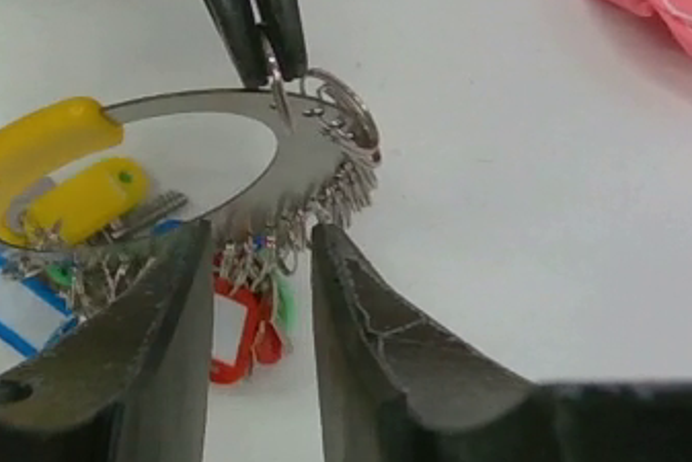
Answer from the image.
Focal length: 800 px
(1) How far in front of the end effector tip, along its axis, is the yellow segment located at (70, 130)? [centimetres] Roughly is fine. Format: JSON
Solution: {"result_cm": 2}
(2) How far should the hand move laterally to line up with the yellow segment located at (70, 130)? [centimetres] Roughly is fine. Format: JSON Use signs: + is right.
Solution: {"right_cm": -4}
